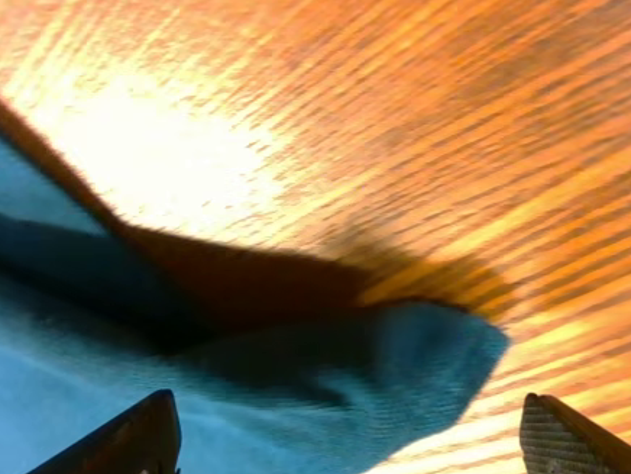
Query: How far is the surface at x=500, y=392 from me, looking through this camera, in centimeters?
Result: The surface at x=500, y=392 sits about 11.8 cm away.
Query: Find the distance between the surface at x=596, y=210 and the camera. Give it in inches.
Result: Its depth is about 3.5 in.
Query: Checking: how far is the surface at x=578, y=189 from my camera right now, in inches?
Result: Somewhere near 3.5 in.
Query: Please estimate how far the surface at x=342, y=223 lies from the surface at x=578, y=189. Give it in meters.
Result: Looks like 0.052 m.
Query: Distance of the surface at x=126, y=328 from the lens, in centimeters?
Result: That's 14.7 cm.
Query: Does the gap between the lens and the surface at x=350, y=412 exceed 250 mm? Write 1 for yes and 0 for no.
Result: 0
